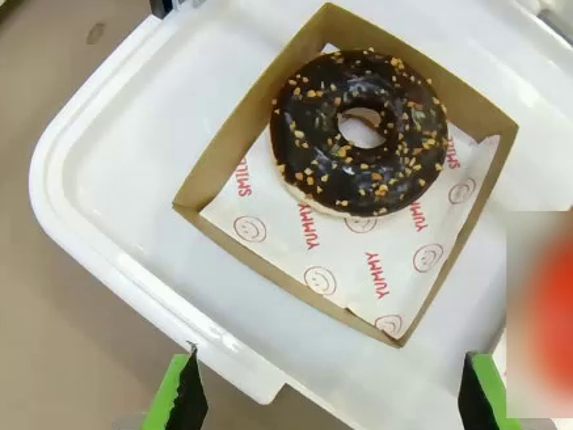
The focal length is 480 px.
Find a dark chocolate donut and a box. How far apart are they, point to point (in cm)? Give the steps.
Dark chocolate donut: pixel (352, 180), depth ≈ 22.1 cm
Box: pixel (335, 25), depth ≈ 24.8 cm
Difference in the image plane ≈ 9.1 cm
Depth difference = 24.8 - 22.1 = 2.7 cm
Total distance = sqrt(difference in the image plane^2 + depth difference^2) = sqrt(9.1^2 + 2.7^2) = 9.5 cm
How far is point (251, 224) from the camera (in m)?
0.241
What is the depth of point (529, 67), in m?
0.289
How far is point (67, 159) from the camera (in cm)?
22.1
